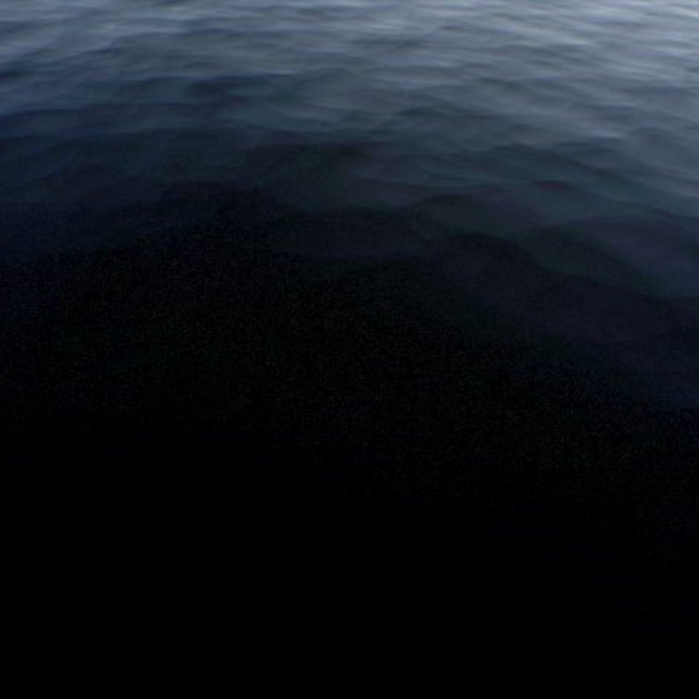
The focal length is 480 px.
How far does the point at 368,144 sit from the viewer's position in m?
24.3

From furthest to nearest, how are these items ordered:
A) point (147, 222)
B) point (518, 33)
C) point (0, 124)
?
point (518, 33) > point (0, 124) > point (147, 222)

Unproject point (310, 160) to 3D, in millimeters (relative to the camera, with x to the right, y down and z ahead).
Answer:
(-1902, -9037, 22460)

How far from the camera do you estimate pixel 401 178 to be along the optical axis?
22263 millimetres

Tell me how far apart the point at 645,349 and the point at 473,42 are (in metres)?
33.7

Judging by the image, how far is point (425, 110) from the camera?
28.2 meters

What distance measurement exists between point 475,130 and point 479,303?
14.8 metres

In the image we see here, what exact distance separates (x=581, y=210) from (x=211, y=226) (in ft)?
53.7

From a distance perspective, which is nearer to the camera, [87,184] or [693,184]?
[87,184]

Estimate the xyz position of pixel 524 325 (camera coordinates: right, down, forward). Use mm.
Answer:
(5809, -860, 16374)

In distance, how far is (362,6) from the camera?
143 ft

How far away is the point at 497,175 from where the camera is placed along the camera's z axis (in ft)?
77.3

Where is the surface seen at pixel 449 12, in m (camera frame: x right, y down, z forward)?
(9.37, -31.99, 45.05)

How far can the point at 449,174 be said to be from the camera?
2309cm

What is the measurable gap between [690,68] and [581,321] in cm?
3759

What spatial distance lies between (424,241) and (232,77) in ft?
61.2

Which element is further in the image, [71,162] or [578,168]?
[578,168]

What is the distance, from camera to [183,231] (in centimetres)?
1768

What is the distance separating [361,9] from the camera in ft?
140

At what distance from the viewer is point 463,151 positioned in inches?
980

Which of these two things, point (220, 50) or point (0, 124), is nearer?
point (0, 124)

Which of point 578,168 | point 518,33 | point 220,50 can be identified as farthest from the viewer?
point 518,33

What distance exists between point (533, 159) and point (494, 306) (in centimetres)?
1268
